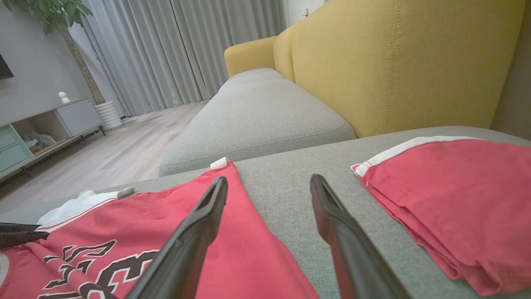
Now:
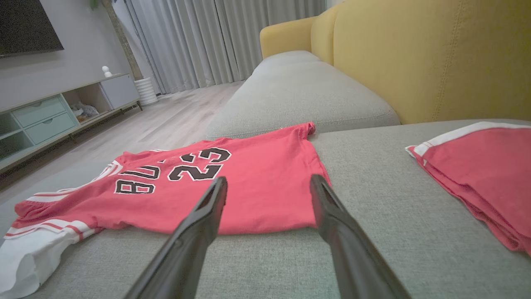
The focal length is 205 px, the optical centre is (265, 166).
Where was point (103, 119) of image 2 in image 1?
[61, 148]
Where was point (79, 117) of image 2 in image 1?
[32, 148]
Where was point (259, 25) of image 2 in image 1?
[224, 45]
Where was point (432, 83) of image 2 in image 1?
[378, 97]
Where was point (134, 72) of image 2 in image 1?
[95, 96]
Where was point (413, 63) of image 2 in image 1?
[360, 78]
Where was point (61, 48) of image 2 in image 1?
[10, 75]
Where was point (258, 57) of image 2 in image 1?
[225, 76]
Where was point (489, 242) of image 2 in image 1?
[430, 271]
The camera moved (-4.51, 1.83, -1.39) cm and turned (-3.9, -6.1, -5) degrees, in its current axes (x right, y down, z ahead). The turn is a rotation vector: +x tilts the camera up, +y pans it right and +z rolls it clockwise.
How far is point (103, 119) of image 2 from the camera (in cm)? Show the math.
Same point in image 1: (61, 148)
Lens distortion: too large to triangulate
Estimated depth ≈ 265.3 cm
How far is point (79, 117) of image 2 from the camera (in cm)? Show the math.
Same point in image 1: (32, 148)
Lens distortion: too large to triangulate
Estimated depth ≈ 201.4 cm
